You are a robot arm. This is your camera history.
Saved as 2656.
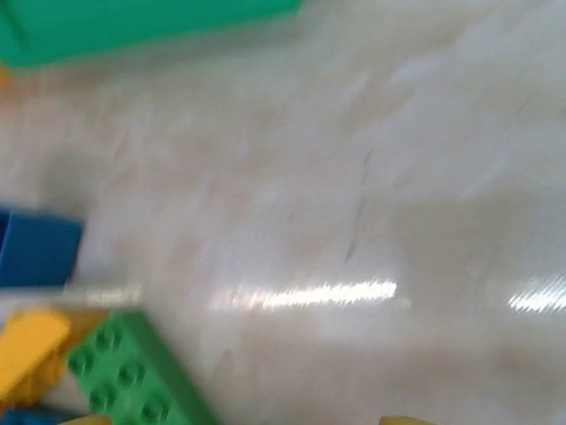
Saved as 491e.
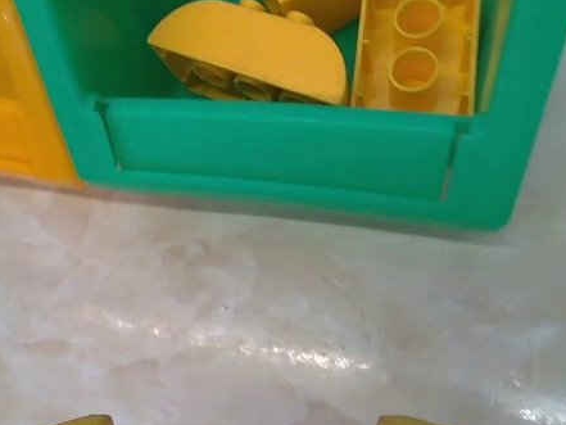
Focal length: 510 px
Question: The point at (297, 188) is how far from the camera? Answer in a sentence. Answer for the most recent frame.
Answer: The camera is 0.133 meters from the point at (297, 188).

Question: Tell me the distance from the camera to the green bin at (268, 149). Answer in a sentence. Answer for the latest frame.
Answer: The green bin at (268, 149) sits about 0.130 meters away.

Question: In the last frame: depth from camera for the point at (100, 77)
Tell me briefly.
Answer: About 0.139 meters from the camera.

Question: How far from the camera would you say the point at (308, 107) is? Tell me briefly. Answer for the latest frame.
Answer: Roughly 0.125 meters from the viewpoint.

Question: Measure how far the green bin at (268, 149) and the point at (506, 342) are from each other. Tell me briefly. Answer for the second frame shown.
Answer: Looks like 0.085 meters.

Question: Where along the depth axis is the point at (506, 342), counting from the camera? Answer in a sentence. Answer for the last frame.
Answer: That's 0.143 meters.

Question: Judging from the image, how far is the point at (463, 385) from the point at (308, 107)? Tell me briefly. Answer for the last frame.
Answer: Around 0.088 meters.

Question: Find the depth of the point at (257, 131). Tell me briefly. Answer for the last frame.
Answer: About 0.129 meters.

